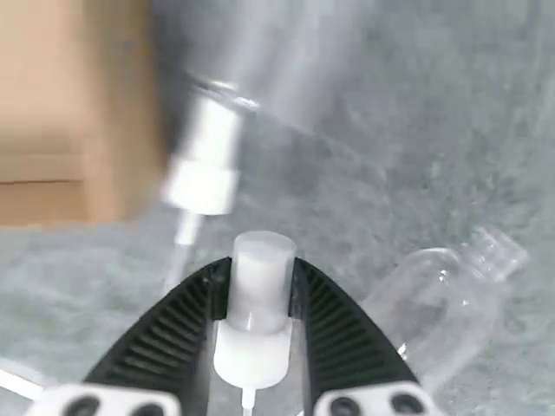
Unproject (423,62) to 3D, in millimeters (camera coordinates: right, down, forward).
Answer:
(57, -54, 149)

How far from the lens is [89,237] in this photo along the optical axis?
0.172 meters

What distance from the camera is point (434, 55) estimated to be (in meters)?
0.148

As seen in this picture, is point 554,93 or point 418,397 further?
point 554,93

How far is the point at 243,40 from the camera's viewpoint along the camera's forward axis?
14.7 centimetres

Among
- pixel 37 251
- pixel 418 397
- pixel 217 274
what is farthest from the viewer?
pixel 37 251

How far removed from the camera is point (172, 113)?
0.156 metres

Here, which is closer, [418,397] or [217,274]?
[418,397]

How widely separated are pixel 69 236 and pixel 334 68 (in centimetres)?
13.1

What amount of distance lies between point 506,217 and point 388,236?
50 mm

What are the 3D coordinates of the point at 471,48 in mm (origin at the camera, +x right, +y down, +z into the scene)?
(74, -58, 148)

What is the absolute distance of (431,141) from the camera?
159 mm

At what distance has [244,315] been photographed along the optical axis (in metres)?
0.124

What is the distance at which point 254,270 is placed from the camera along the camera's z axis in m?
0.121

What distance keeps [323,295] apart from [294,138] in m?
0.069

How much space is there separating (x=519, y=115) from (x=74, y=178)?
180 mm

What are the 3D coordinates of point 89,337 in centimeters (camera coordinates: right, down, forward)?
(-8.7, 6.3, 18.8)

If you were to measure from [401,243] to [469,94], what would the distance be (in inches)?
2.59

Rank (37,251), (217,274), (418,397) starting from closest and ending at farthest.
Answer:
(418,397)
(217,274)
(37,251)

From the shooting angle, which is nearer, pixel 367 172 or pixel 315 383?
pixel 315 383

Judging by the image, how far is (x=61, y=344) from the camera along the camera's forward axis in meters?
0.189

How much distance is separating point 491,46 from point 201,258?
0.143 meters

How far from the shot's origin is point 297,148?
160 millimetres
